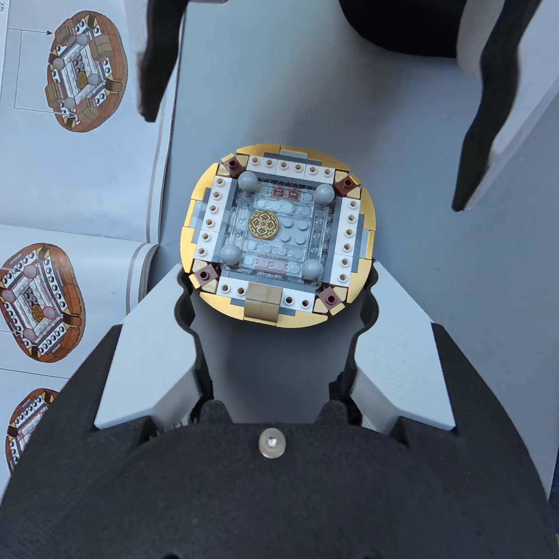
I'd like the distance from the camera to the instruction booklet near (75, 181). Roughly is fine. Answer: 6 inches.
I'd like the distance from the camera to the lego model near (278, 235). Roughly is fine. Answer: 5 inches.
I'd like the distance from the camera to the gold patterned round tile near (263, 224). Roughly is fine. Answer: 5 inches.
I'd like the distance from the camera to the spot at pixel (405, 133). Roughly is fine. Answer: 6 inches.
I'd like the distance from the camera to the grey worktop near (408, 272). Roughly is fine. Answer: 6 inches.
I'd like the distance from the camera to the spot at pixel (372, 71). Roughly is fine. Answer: 6 inches.
